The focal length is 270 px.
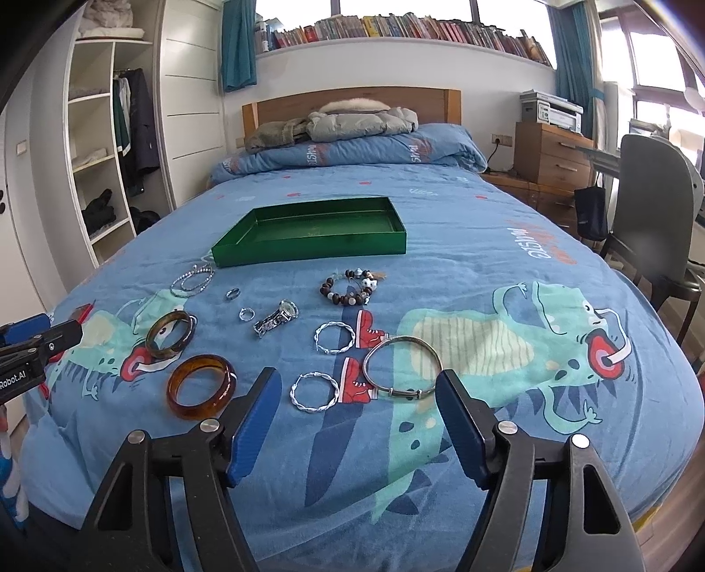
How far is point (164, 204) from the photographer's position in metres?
1.303

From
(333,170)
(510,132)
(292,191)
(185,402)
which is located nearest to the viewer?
(185,402)

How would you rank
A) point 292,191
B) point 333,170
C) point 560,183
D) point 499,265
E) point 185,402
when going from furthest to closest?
point 560,183, point 333,170, point 292,191, point 499,265, point 185,402

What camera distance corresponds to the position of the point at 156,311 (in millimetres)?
312

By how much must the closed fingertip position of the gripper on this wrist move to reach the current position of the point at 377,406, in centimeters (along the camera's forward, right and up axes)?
(6.9, 1.3, -4.5)

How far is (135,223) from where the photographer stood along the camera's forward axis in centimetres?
113.7

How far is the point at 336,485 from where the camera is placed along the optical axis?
0.490ft

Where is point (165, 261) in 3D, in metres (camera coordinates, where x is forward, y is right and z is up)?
(0.442, -0.387, 0.079)

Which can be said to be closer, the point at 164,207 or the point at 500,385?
the point at 500,385

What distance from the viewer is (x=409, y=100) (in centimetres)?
143.5

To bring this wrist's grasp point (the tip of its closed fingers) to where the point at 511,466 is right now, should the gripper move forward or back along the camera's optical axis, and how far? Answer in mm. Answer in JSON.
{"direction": "back", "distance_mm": 77}

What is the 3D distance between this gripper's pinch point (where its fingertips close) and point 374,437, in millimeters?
78

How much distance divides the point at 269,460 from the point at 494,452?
0.159 metres

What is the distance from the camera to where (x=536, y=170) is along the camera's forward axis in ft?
4.387

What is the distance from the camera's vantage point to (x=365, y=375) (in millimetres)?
222

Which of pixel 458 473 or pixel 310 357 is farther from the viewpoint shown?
pixel 310 357

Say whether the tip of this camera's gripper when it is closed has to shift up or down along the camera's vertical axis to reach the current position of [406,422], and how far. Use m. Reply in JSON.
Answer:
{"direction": "down", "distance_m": 0.054}

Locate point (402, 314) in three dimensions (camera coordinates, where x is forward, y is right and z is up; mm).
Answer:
(279, 45, -15)

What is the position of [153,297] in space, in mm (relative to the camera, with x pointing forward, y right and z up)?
(340, -325, 4)

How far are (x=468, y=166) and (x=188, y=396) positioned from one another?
5.080 ft

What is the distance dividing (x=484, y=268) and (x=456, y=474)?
11.02 inches

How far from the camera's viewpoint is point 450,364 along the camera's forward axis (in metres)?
0.229

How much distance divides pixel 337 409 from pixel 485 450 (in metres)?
0.150

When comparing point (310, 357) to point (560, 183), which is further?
point (560, 183)

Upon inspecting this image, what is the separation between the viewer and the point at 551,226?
53.1 cm

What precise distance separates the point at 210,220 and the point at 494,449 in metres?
0.774

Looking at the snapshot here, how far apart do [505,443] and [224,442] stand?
0.268 ft
